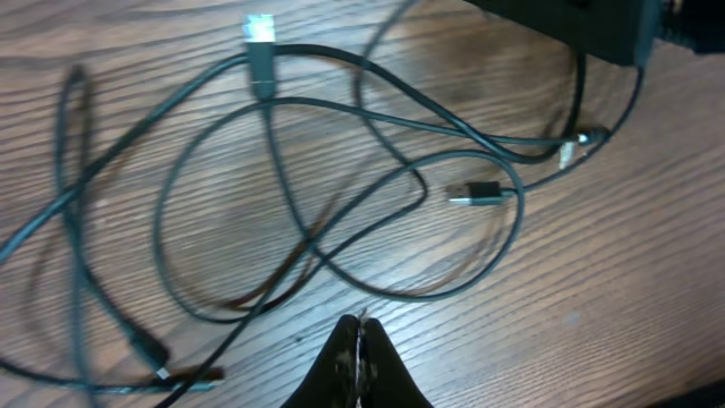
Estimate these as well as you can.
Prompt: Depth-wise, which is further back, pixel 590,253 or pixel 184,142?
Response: Pixel 590,253

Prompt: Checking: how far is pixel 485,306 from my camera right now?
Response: 25.1 cm

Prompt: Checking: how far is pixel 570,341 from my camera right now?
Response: 27.1 cm

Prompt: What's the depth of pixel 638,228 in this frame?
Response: 25.6 cm

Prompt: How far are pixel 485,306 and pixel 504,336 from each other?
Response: 3.0 cm

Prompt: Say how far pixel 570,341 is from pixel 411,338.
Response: 12.4 cm

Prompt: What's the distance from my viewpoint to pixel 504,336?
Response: 26.0 cm

